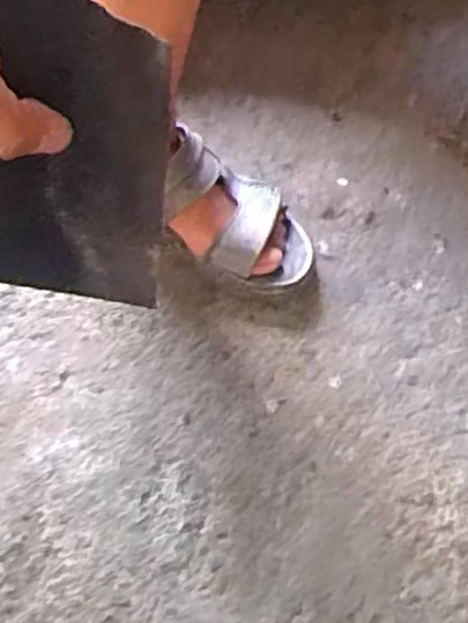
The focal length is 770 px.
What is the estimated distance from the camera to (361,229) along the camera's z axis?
2.530 ft

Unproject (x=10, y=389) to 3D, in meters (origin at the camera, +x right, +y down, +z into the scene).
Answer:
(-0.189, 0.066, 0.643)

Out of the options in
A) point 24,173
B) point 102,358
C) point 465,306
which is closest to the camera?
point 24,173

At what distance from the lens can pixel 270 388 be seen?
664 millimetres

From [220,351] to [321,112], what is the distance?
1.089 feet

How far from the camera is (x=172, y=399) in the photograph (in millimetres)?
650

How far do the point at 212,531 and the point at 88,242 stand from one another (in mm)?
319

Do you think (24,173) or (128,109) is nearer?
(24,173)

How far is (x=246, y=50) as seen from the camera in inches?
36.24

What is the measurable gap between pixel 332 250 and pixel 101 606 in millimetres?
387

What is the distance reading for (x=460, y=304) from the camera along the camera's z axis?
0.74 m

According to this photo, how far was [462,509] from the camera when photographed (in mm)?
624

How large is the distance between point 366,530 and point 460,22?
683 mm

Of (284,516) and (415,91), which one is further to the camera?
(415,91)

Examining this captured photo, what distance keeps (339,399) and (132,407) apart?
0.578 feet

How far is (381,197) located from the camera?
2.621 ft

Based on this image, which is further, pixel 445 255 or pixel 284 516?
pixel 445 255

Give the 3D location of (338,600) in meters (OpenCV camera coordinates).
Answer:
(0.076, 0.213, 0.579)

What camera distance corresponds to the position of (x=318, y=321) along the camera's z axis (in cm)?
70.9

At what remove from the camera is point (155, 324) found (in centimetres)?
69.1

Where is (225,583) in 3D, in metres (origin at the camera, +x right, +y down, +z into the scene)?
(-0.006, 0.200, 0.575)

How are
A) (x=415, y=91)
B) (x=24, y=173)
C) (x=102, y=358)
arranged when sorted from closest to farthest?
(x=24, y=173) < (x=102, y=358) < (x=415, y=91)

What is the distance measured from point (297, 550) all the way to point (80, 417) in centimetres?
20.3
